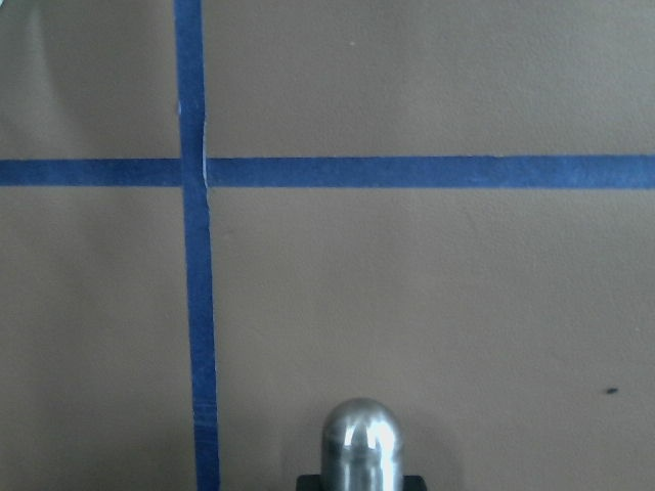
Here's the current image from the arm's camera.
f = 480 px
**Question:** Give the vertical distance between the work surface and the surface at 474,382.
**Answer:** 0.0 inches

